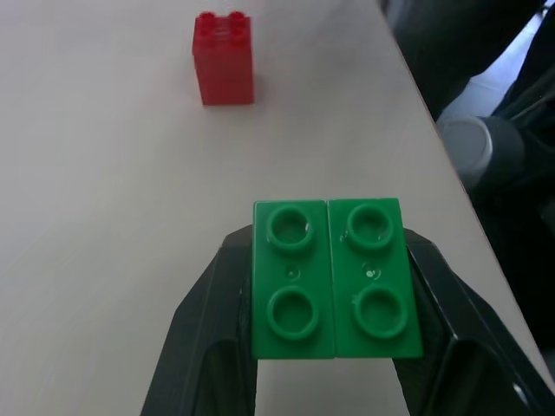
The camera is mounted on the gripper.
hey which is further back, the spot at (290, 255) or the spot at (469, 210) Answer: The spot at (469, 210)
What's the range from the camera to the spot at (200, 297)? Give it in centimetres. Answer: ~6.5 cm
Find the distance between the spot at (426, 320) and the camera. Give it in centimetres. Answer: ~6.5 cm
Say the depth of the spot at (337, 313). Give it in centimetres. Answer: ~6.8 cm
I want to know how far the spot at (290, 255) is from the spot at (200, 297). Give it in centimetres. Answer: ~2.0 cm
